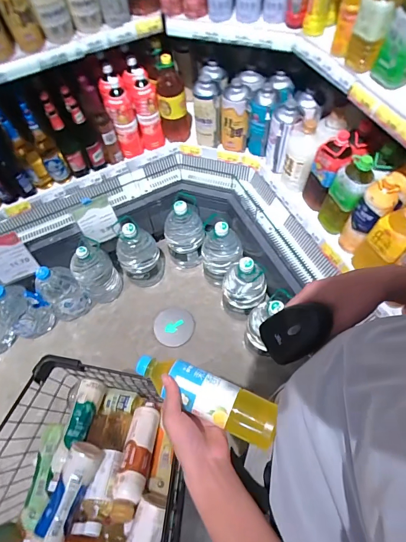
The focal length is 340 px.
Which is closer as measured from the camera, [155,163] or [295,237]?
[295,237]

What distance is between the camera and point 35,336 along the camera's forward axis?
157.4 centimetres

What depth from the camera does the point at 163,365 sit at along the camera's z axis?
504mm

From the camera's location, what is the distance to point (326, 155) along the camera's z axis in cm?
109.4

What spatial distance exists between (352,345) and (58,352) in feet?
4.659

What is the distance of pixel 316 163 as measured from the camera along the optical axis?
1.183m

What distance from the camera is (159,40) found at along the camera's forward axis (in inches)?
54.14

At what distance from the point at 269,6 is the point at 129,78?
0.624 m

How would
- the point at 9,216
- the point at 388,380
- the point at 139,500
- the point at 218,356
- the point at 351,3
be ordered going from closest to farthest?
the point at 388,380 < the point at 139,500 < the point at 351,3 < the point at 9,216 < the point at 218,356

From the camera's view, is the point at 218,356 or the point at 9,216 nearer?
the point at 9,216

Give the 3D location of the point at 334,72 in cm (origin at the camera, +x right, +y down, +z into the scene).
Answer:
(41.9, -63.4, 108.1)

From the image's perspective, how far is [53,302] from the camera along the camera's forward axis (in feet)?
4.926

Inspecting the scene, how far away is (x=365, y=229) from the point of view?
1.065 m

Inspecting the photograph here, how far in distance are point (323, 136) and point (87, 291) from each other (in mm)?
1165

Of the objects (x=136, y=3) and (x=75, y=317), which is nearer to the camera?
(x=136, y=3)

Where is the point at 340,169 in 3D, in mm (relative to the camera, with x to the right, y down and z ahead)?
(441, -327, 1089)

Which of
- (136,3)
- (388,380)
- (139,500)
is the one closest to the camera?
(388,380)

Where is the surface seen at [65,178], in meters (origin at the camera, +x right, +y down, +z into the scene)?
(-0.568, -0.382, 1.402)

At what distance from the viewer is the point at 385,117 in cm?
91.9

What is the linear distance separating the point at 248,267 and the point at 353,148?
53.5 cm

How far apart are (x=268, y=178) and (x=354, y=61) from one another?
1.827ft

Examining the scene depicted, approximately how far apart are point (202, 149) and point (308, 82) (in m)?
0.593

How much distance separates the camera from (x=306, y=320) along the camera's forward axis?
1.401ft
